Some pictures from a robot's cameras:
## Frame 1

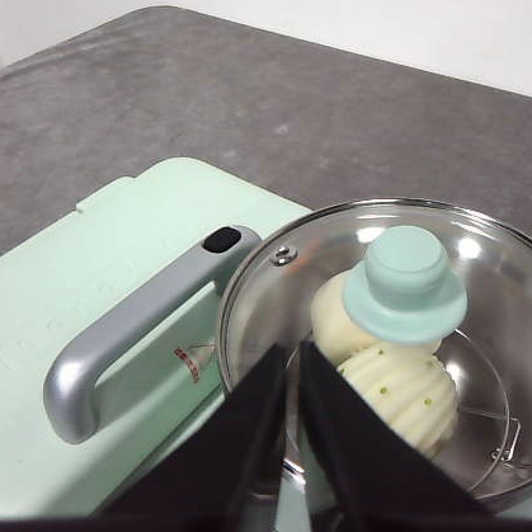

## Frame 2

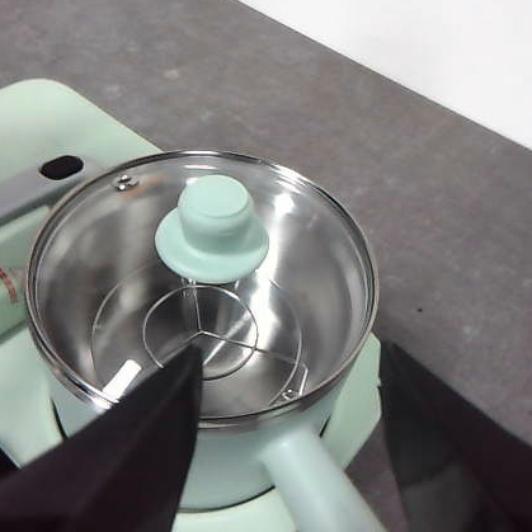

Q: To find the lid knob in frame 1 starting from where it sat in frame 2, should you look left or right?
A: Right.
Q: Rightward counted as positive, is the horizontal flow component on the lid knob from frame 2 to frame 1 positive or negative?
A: Positive.
